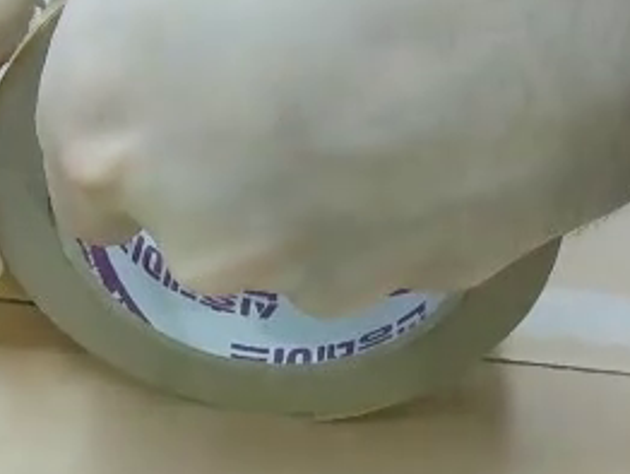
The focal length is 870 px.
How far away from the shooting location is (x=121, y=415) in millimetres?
187

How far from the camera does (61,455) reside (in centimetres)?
17.1

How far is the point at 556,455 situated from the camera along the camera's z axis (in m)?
0.18

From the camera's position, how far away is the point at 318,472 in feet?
0.57

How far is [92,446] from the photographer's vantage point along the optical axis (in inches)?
6.85

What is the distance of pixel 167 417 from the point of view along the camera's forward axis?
18.9 cm

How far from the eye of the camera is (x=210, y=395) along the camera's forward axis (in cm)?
19.2

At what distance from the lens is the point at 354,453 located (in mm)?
182
